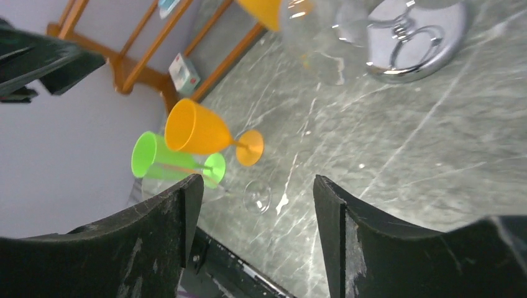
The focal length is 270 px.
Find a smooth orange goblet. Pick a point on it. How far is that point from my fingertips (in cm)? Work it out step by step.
Where the fingertips would meet: pixel (257, 181), depth ≈ 14.9 cm
Smooth orange goblet: pixel (198, 135), depth ≈ 40.4 cm
Ahead = object depth - fingertip depth = 40.4 - 14.9 = 25.5 cm
Right of the fingertips ≈ -9.9 cm
Down from the fingertips ≈ -3.8 cm
Straight-line distance = sqrt(ahead^2 + right^2 + down^2) = sqrt(25.5^2 + (-9.9)^2 + (-3.8)^2) = 27.6 cm
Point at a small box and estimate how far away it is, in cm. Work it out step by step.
Location: (185, 79)
Edges: (173, 80), (195, 69)
Size in pixels = sqrt((195 - 173)^2 + (80 - 69)^2) = 25 px
True size ≈ 6.5 cm
Distance = focal length * true size / size in pixels = 270 * 6.5 / 25 = 70.2 cm
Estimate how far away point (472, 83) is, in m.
0.334
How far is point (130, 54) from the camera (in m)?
0.690
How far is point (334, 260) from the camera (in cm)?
10.3
